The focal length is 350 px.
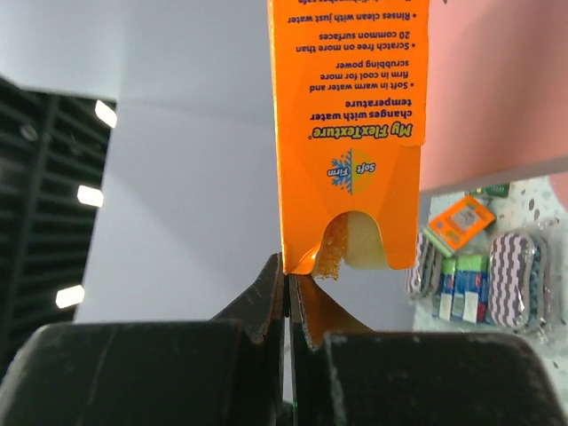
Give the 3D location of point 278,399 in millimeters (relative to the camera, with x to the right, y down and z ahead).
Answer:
(-2, 35, 66)

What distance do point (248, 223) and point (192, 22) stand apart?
53.8 cm

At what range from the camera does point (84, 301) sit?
0.942 metres

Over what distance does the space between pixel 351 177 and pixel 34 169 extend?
2.764m

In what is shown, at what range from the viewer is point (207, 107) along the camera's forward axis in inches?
36.38

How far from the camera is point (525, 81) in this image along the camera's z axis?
12.8 centimetres

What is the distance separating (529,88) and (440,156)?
0.207ft

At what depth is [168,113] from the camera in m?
0.979

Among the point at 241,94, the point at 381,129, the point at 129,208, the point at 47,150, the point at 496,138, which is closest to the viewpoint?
the point at 381,129

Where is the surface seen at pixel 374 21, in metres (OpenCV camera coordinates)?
(0.024, -0.056, 0.098)

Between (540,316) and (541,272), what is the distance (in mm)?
65

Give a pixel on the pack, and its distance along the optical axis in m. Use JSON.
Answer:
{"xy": [346, 115], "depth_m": 0.104}

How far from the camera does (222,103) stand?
88.0cm

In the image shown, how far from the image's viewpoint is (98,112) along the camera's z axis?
2.856 metres

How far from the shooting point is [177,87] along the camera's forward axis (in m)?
0.818

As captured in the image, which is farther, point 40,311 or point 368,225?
point 40,311

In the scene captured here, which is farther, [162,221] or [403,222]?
[162,221]

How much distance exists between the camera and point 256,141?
99.4cm
